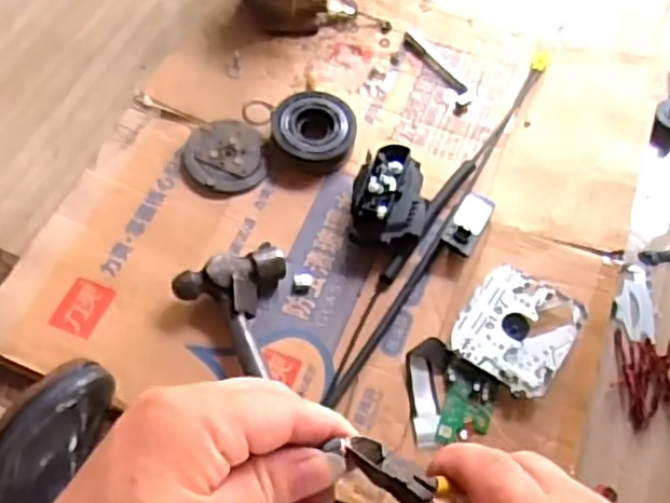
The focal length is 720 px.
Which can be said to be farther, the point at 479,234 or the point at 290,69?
the point at 290,69

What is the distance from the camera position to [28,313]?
77.6 centimetres

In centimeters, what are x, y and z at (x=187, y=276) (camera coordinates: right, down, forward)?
(-15.5, 2.7, 76.0)

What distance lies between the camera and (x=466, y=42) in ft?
3.273

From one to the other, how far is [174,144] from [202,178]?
0.231 ft

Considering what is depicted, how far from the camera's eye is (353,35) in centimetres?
101.2

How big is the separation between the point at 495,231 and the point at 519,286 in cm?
9.0

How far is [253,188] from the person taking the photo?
0.870m

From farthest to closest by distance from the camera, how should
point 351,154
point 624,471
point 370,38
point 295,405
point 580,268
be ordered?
1. point 370,38
2. point 351,154
3. point 580,268
4. point 624,471
5. point 295,405

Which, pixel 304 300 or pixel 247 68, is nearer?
pixel 304 300

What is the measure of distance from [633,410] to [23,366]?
64.5cm

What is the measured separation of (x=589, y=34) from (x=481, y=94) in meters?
0.200

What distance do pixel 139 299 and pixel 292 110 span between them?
0.296 meters

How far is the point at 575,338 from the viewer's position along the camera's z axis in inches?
29.92

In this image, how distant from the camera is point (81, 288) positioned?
801 millimetres

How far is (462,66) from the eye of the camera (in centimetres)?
97.5

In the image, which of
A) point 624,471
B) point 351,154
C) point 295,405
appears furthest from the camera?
point 351,154

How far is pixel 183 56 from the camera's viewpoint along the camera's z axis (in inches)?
38.58

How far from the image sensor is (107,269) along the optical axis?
812 millimetres

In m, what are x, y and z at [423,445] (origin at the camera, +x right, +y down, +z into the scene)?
(0.090, 0.196, 0.725)

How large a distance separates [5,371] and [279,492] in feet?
1.976

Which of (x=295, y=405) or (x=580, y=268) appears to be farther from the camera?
(x=580, y=268)

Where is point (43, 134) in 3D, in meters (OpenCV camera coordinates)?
(-0.369, -0.148, 0.923)
